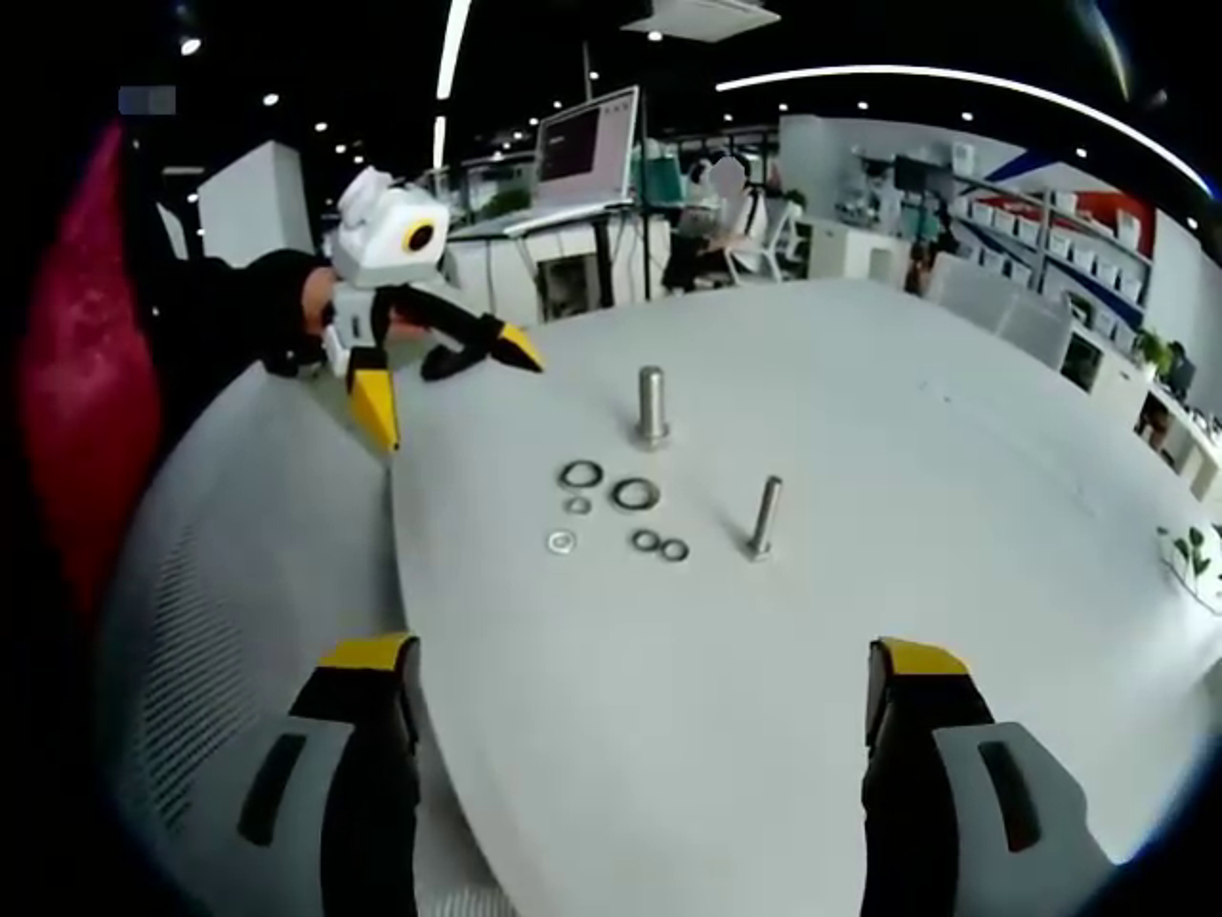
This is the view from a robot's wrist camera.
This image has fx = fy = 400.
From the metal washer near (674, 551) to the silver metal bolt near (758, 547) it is 2 in.
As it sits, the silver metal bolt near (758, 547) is 2 in tall.
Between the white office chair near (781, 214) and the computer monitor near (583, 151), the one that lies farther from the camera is the white office chair.
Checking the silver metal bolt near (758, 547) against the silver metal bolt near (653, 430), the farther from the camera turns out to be the silver metal bolt near (653, 430).
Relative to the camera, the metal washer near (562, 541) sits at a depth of 10 in.
